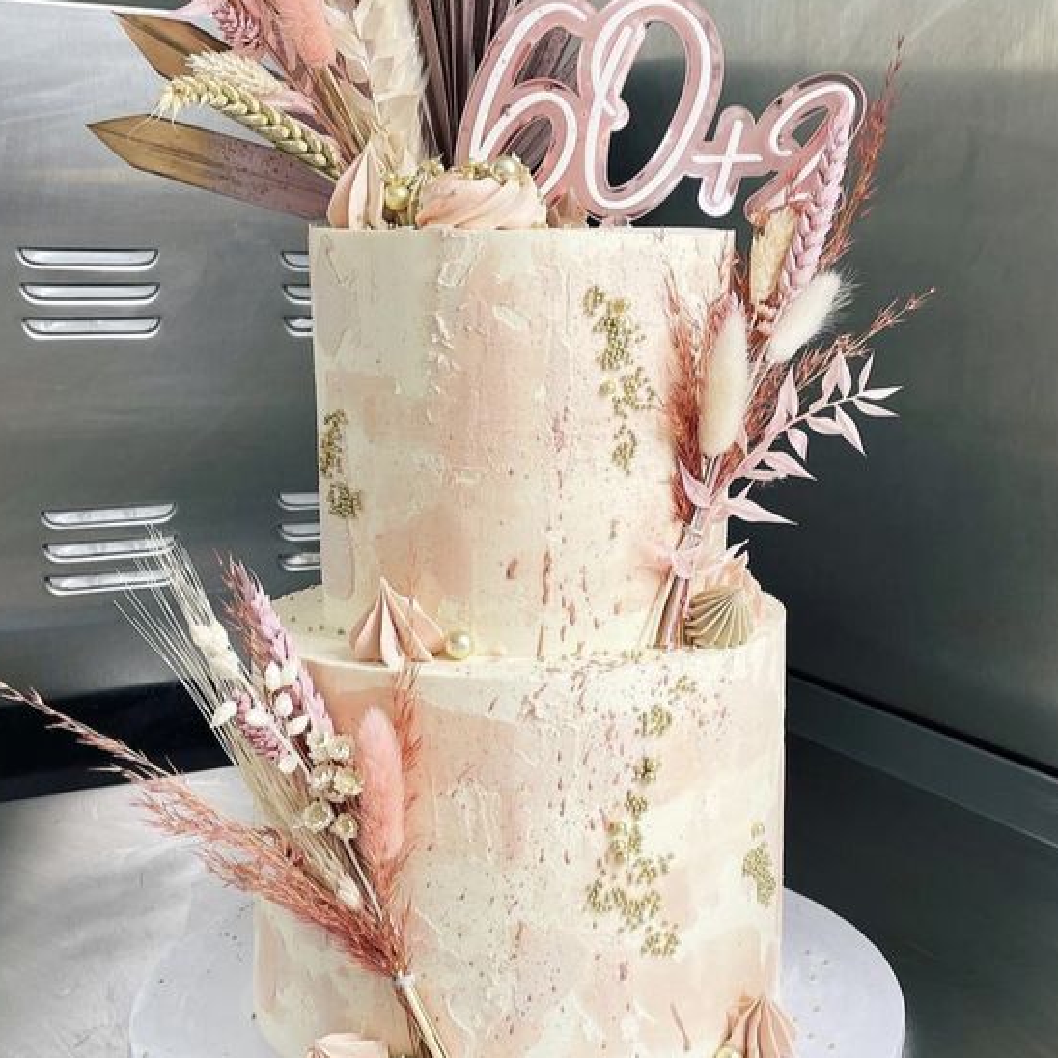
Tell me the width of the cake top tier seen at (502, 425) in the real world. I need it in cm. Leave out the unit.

15.7

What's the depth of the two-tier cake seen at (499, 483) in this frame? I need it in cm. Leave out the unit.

90.3

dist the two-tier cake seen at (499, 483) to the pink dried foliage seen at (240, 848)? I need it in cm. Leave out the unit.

17.1

